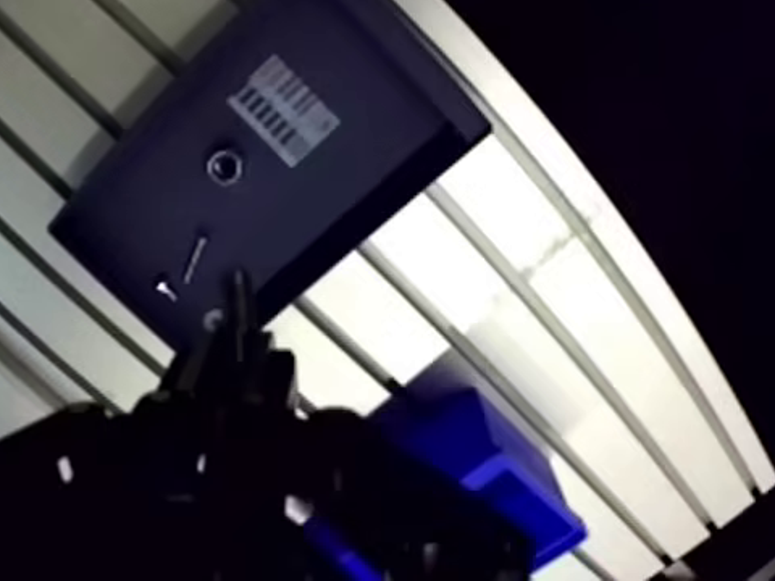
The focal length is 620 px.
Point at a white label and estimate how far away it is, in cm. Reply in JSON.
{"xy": [278, 104], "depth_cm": 30.7}
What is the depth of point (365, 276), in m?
0.353
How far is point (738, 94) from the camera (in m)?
1.041
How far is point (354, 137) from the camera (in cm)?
31.5
